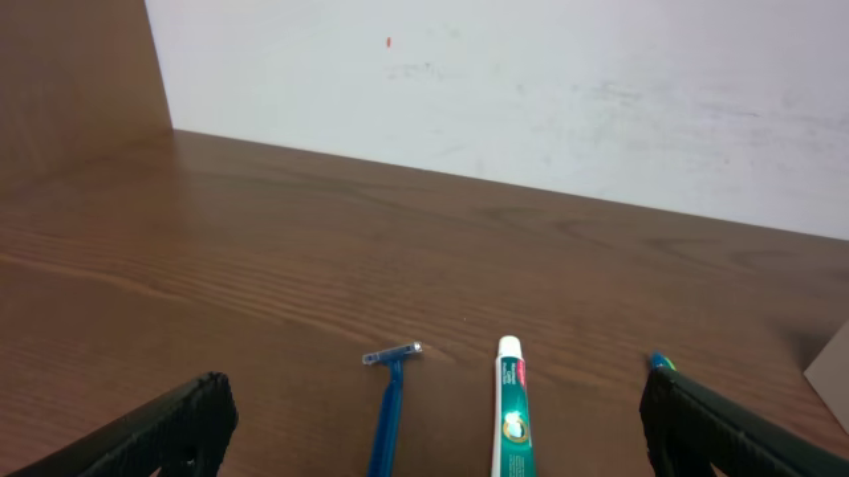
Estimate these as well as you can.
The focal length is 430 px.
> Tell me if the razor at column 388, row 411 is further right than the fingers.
No.
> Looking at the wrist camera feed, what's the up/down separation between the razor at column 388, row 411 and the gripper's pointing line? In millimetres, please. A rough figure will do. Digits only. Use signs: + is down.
+151
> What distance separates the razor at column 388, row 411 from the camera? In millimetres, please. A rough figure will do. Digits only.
279
